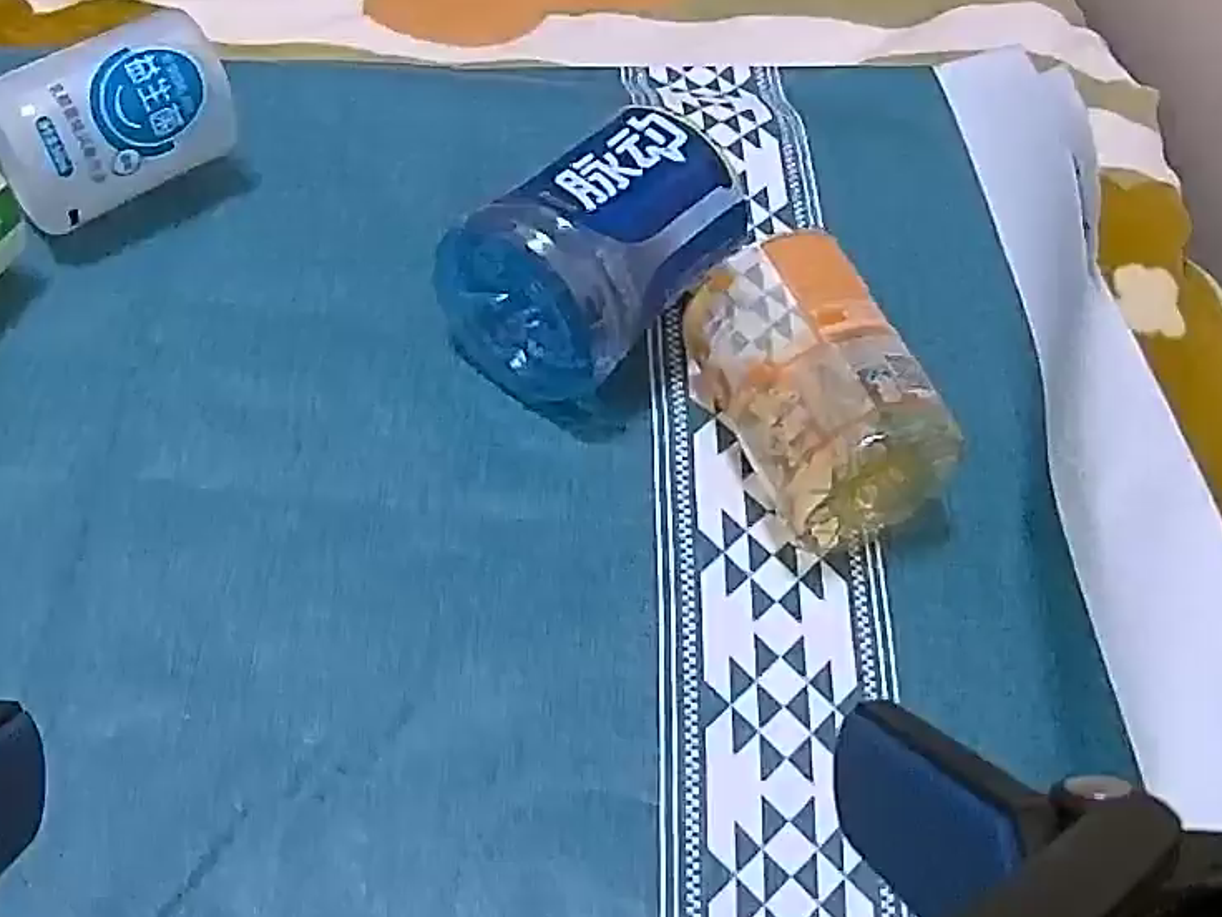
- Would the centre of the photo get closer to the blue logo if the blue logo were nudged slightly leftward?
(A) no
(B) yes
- A
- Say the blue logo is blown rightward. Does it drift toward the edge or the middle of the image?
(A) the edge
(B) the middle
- B
